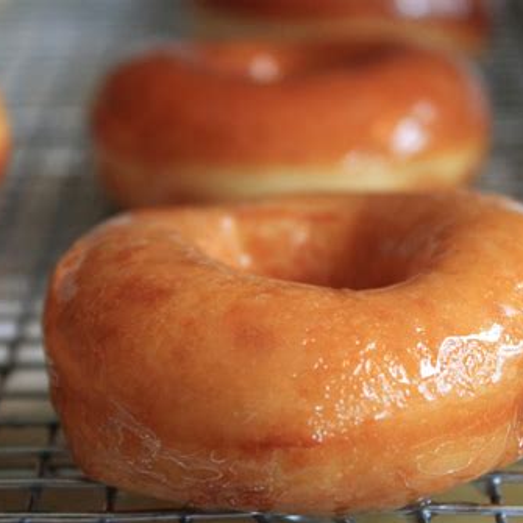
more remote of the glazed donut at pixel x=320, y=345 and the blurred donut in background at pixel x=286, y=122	blurred donut in background
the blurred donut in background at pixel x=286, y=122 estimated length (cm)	9.0
